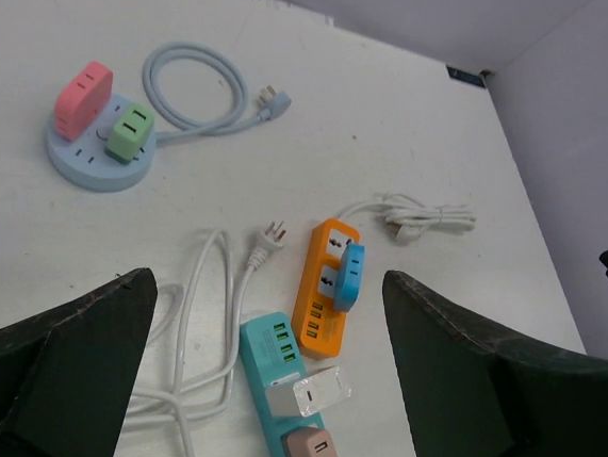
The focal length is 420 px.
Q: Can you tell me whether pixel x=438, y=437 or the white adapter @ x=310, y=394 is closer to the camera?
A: pixel x=438, y=437
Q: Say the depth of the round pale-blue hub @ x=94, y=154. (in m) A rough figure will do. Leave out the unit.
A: 0.39
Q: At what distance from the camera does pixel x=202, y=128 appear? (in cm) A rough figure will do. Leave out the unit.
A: 48
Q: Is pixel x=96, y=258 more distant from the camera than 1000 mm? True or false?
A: false
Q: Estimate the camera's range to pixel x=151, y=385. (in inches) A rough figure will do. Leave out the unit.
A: 14
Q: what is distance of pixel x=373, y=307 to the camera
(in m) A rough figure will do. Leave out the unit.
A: 0.52
